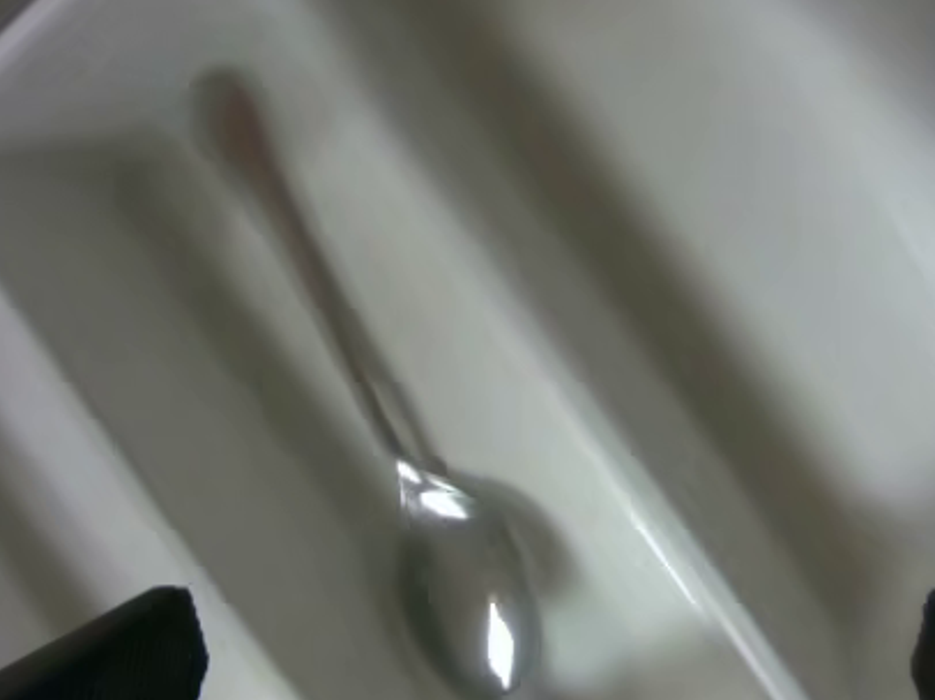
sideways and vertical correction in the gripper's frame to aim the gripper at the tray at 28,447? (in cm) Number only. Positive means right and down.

(-16.6, 5.4)

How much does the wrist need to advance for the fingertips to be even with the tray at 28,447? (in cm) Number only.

12.8

